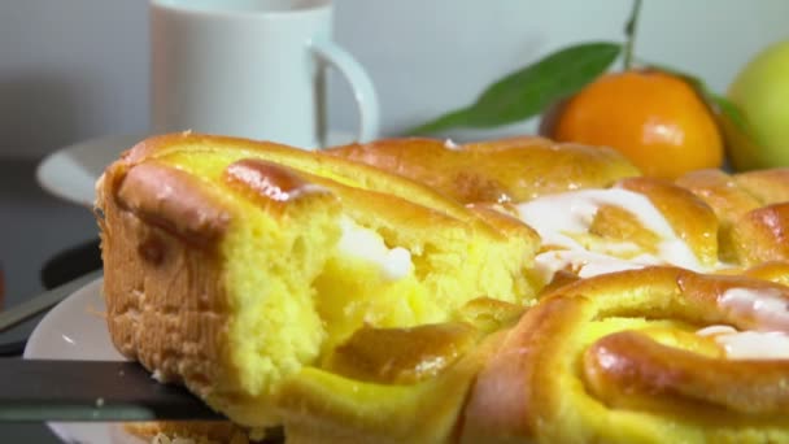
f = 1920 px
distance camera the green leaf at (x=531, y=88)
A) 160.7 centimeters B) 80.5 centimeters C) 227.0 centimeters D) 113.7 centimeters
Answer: B
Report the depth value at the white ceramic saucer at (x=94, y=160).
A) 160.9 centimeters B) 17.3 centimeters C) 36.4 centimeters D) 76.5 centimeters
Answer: D
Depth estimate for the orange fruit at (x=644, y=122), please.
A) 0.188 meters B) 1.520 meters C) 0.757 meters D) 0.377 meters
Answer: C
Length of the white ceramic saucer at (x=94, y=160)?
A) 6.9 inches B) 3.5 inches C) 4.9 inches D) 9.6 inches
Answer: C
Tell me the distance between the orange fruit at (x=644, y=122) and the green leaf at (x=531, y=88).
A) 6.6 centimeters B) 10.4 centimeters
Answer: A
